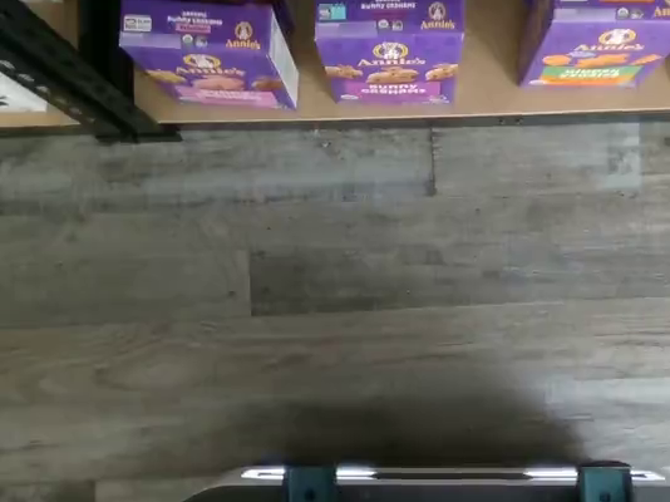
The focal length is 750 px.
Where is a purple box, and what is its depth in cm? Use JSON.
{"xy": [389, 45], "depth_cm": 72.1}
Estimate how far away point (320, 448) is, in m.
0.95
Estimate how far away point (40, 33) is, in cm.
63.4
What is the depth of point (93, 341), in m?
0.96
